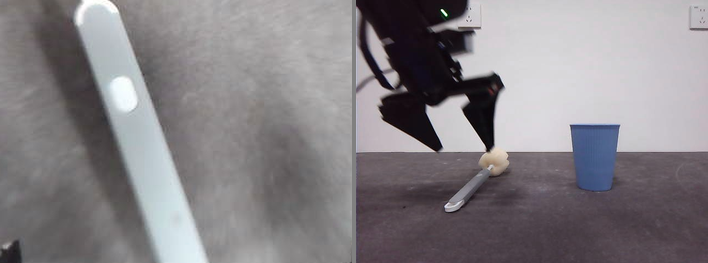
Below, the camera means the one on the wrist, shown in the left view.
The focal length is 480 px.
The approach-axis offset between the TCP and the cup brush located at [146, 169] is seven centimetres.
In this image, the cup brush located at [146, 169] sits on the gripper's left.
